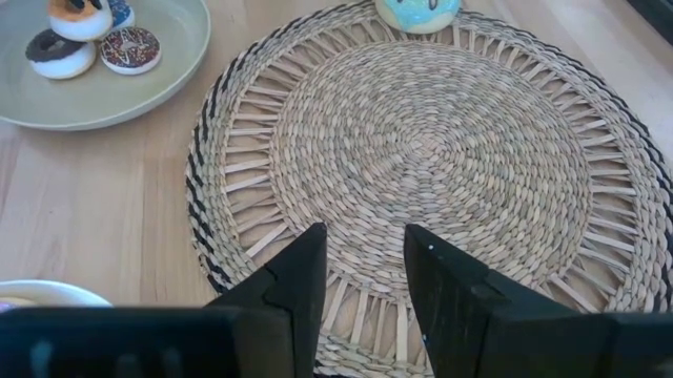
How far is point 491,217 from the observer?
0.788ft

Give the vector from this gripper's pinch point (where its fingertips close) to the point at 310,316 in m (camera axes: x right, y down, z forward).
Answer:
(-0.016, 0.011, -0.031)

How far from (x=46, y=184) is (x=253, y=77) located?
0.586ft

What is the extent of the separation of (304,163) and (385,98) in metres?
0.095

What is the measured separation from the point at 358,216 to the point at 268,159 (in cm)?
8.3

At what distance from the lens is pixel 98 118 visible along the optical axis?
0.270 m

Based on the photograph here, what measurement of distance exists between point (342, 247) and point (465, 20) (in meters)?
0.278

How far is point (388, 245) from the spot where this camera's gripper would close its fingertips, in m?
0.126

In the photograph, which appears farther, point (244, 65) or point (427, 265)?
point (244, 65)

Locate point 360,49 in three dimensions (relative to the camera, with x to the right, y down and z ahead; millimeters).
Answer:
(26, -133, 324)

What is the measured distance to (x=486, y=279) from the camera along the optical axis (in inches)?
2.68

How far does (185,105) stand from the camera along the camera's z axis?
0.290m

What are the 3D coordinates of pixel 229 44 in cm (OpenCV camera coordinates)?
(-9.9, -13.9, 32.7)

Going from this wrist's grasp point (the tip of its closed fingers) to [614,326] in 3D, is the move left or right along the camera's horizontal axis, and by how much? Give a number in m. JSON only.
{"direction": "right", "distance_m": 0.018}

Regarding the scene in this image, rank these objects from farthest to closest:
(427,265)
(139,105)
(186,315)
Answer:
1. (139,105)
2. (427,265)
3. (186,315)

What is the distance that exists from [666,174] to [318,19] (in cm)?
32.3

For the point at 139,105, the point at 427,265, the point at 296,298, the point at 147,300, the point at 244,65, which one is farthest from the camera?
the point at 244,65

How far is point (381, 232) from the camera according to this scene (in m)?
0.235

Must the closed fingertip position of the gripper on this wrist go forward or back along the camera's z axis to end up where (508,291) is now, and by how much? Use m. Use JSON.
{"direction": "back", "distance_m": 0.045}

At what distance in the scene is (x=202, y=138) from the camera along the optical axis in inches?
10.48

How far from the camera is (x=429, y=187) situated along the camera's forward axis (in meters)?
0.252

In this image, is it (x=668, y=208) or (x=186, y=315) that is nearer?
(x=186, y=315)

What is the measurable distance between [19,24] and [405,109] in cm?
35.2

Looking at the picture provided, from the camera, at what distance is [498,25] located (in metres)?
0.347

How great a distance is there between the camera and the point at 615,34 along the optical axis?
1.148 feet

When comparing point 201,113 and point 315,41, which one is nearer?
point 201,113

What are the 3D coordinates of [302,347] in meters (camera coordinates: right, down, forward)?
(-0.006, 0.033, 0.070)
